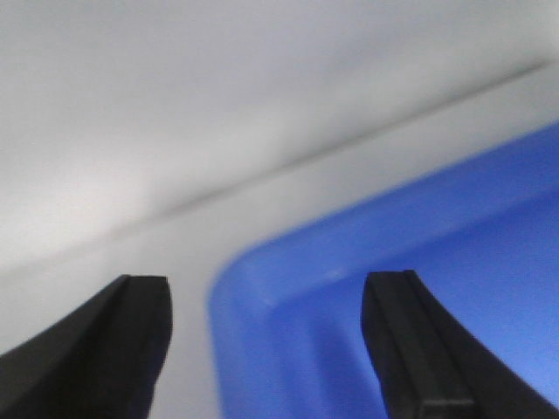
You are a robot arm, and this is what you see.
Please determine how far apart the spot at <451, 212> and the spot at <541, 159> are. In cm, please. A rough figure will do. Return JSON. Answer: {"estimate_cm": 6}
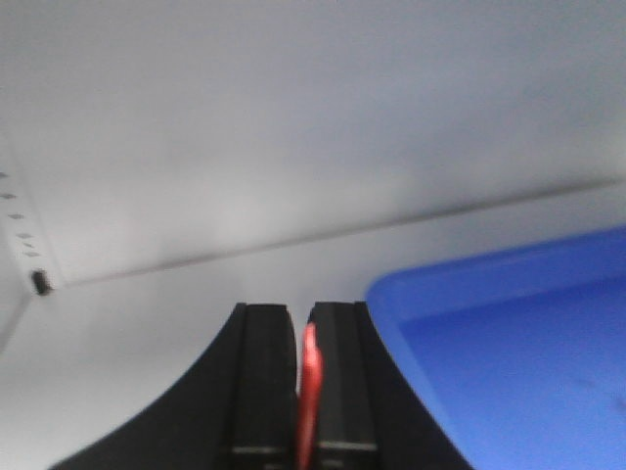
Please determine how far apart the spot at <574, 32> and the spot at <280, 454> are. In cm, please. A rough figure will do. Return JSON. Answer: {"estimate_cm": 50}
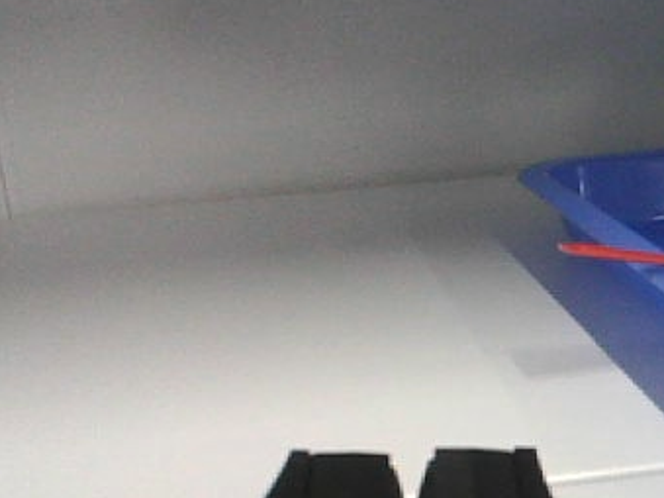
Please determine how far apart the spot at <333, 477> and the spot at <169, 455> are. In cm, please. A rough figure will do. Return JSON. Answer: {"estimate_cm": 16}
